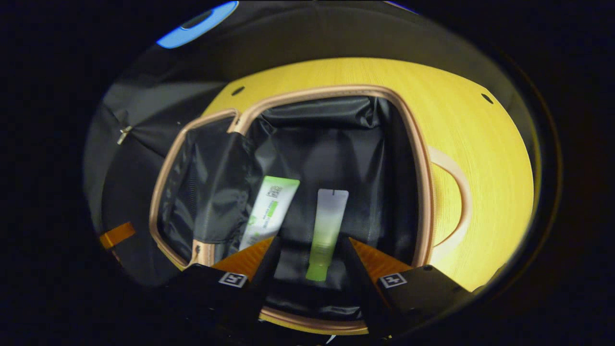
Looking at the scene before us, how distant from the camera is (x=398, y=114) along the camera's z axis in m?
0.147

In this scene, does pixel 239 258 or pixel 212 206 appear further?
pixel 212 206

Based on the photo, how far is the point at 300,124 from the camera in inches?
9.01

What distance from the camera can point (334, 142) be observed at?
21.6 centimetres

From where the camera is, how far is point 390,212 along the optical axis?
6.08 inches

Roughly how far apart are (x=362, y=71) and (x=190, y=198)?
1.587 feet

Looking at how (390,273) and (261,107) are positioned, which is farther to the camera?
(261,107)

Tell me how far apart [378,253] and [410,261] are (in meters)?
0.039

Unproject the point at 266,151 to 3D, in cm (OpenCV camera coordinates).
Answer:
(-6.9, -4.7, 24.0)

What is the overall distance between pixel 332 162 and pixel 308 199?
2.53 inches

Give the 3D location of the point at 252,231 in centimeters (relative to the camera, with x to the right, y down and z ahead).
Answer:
(-7.5, 8.3, 18.4)

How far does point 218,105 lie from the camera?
0.405 meters

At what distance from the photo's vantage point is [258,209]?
0.642 ft

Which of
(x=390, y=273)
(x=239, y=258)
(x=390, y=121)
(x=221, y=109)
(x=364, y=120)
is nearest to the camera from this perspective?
(x=390, y=273)

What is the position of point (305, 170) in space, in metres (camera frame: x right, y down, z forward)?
(-0.005, -0.010, 0.213)

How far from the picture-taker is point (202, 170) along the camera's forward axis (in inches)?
7.96

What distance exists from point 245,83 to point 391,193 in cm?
56.3

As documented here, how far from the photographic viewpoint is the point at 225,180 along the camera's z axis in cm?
17.7

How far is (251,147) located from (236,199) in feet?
0.296

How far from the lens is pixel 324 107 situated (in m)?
0.195

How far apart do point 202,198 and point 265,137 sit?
14.9 cm

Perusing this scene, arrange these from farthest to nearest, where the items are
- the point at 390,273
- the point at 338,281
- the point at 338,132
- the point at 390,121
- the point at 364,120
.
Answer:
the point at 338,132, the point at 364,120, the point at 390,121, the point at 338,281, the point at 390,273
